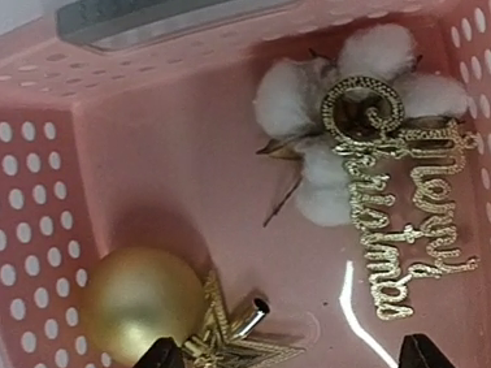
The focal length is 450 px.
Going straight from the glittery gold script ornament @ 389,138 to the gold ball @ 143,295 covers 0.12 m.
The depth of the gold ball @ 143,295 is 0.17 m.
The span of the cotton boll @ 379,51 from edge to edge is 0.03 m.
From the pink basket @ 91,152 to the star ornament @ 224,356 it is 0.12 m.
